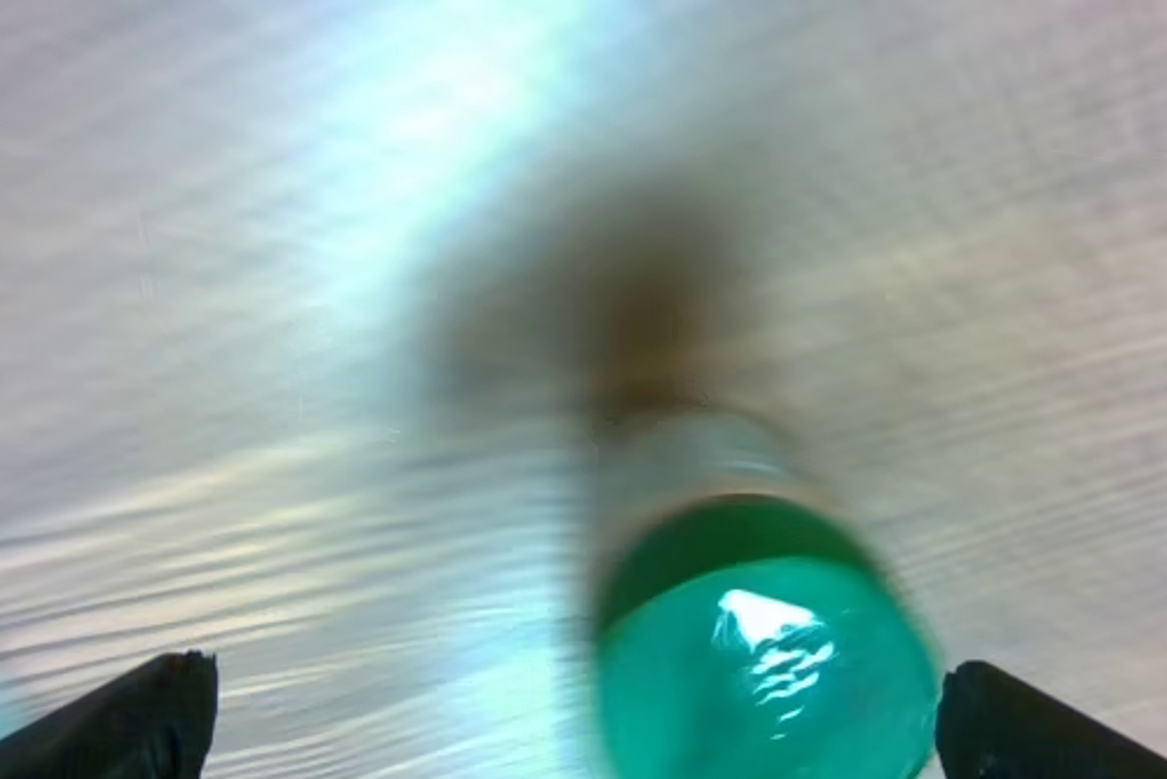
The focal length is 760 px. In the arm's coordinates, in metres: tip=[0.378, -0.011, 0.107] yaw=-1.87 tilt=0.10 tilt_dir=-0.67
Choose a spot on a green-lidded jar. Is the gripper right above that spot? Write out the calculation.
Green-lidded jar: at (765, 667)
Going straight down, the gripper lands at: (566, 404)
Offset right in the image ~ 0.033 m
Offset up in the image ~ -0.017 m
Image right, in the arm's axes = (cos(yaw), sin(yaw)) = (cos(-1.87), sin(-1.87)) = (-0.295, -0.956)
Image up, in the arm's axes = (-sin(yaw), cos(yaw)) = (0.956, -0.295)
Move = offset right * image right + offset up * image up = 0.033 * (-0.295, -0.956) + (-0.017) * (0.956, -0.295) = (-0.026, -0.027) m
Target = tip + move = (0.378, -0.011) + (-0.026, -0.027) = (0.352, -0.038) m
Distance to move = sqrt((-0.026)**2 + (-0.027)**2) = 0.037 m
Lined up (within 0.02 m)? 0.037 >= 0.02, so no
